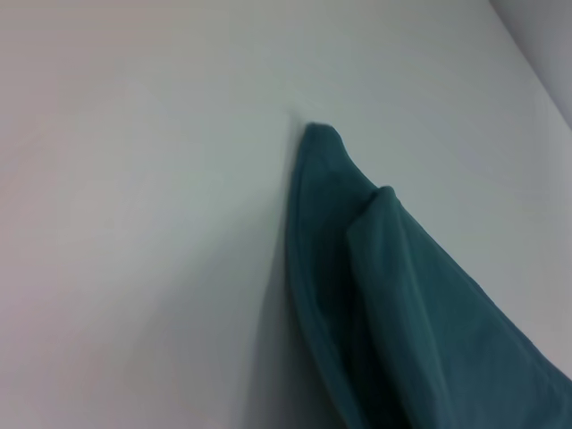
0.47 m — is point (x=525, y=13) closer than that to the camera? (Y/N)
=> N
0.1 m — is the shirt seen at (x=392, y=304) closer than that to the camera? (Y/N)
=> N
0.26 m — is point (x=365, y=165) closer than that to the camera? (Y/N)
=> N
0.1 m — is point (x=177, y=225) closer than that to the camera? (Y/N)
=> N
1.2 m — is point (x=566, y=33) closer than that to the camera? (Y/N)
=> Y
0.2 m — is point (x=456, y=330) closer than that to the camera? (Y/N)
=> N
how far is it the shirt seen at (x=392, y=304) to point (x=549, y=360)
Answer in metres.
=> approximately 0.221 m
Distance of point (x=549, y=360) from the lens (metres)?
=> approximately 0.437 m
